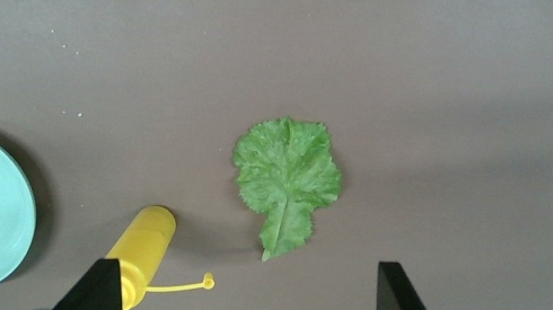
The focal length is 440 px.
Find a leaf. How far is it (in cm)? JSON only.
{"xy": [288, 177], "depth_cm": 49.5}
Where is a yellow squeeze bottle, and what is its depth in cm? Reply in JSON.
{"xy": [140, 248], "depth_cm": 41.1}
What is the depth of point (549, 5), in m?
0.474
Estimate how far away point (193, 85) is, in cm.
48.4
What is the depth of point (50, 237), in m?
0.512
